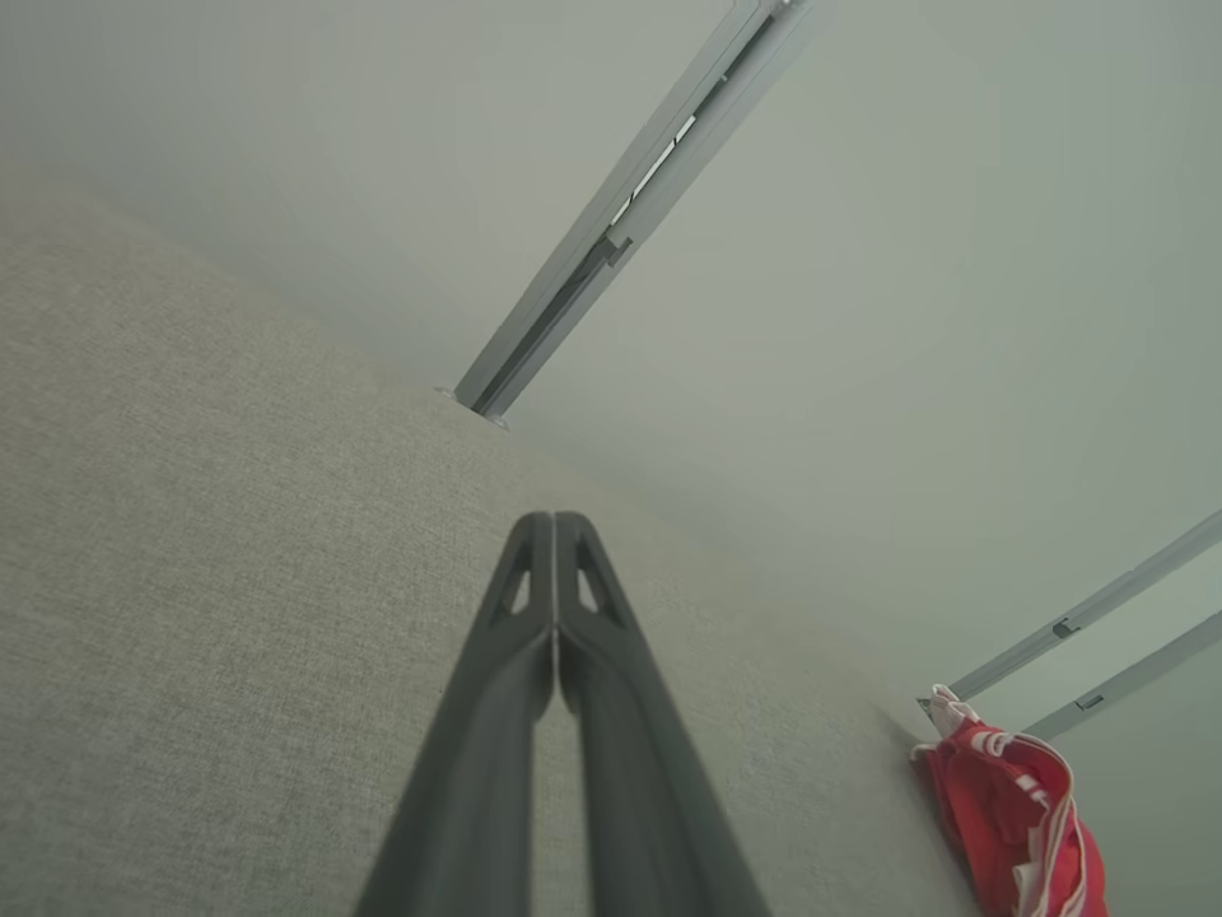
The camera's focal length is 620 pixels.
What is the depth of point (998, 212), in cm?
68.3
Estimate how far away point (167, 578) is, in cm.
20.3
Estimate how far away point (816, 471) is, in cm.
86.1
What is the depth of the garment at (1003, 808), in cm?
42.7
